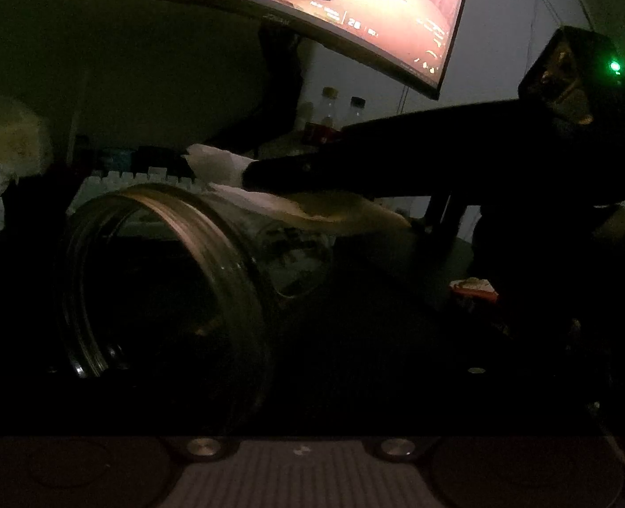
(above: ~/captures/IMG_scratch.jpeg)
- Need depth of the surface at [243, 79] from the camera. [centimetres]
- 55.3cm
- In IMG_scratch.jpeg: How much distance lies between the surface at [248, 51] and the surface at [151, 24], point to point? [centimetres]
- 19.1cm
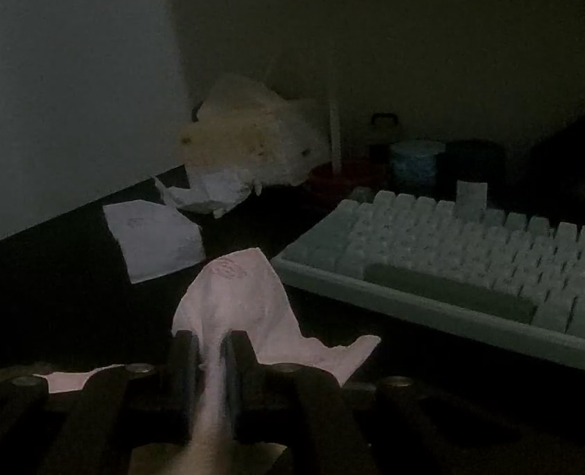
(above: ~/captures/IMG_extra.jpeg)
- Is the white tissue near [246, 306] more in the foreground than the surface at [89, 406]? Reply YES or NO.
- NO
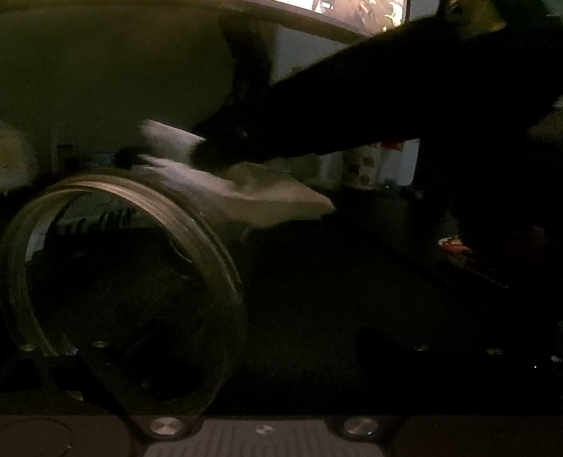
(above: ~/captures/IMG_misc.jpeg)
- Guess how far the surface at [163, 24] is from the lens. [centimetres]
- 50.7cm
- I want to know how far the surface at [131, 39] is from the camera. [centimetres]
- 49.6cm
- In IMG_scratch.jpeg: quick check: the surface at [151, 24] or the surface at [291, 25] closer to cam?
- The surface at [291, 25]
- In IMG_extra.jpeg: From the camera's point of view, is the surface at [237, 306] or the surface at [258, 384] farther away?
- The surface at [237, 306]
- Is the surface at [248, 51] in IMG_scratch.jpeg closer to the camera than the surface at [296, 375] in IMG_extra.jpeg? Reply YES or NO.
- NO
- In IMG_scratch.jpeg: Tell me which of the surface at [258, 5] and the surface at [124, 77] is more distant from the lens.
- The surface at [124, 77]
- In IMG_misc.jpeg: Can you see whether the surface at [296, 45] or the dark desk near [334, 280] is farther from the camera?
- The surface at [296, 45]
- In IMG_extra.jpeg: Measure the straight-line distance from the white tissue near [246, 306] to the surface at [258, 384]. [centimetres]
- 5.0cm
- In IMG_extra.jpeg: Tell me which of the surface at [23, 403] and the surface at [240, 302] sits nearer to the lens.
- The surface at [23, 403]
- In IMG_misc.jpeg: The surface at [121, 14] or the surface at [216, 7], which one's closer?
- The surface at [216, 7]
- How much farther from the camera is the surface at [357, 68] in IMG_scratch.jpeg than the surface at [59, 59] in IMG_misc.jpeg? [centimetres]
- 20.6cm
